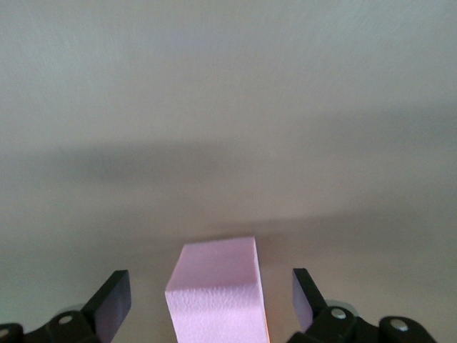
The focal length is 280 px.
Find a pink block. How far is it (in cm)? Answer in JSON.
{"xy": [213, 292], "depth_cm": 16.7}
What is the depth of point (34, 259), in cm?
24.4
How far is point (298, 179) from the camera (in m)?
0.210
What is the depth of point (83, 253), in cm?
24.0
